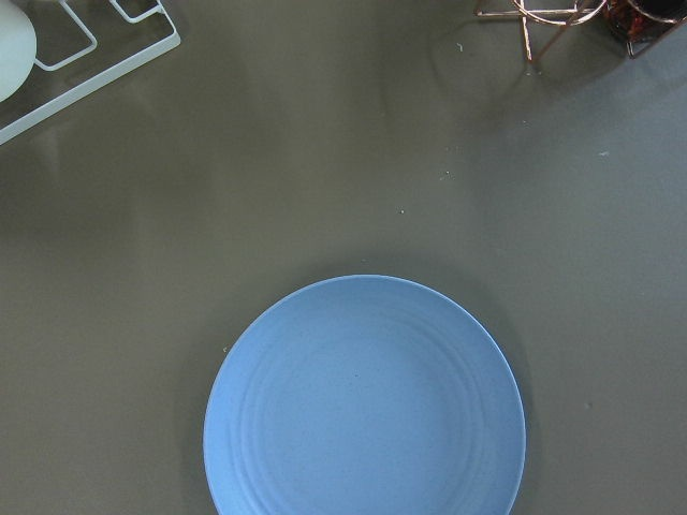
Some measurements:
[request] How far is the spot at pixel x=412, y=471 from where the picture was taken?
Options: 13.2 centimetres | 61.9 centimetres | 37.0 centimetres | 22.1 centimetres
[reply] 37.0 centimetres
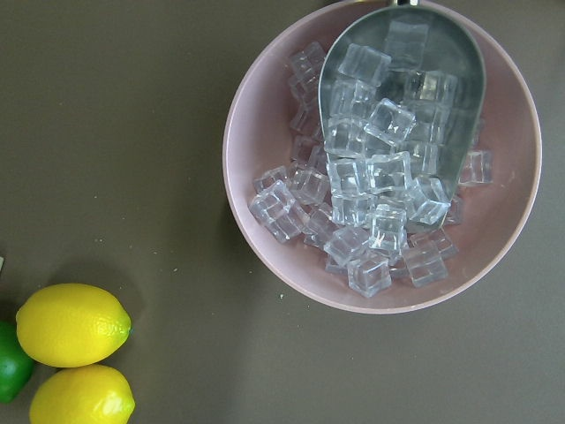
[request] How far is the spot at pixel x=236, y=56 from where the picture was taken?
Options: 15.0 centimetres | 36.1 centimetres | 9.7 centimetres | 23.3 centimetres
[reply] 36.1 centimetres
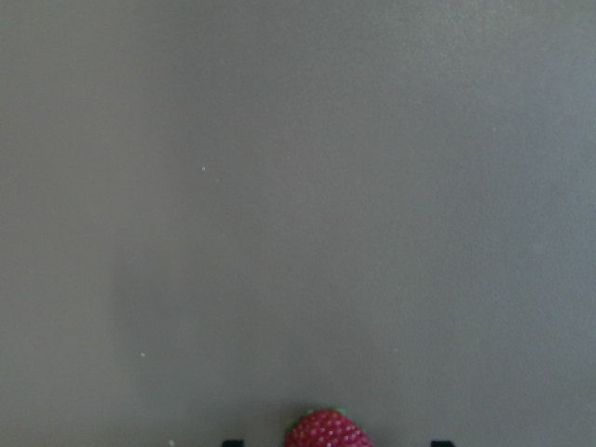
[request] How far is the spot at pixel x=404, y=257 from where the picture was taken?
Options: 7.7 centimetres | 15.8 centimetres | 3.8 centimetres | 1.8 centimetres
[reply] 15.8 centimetres
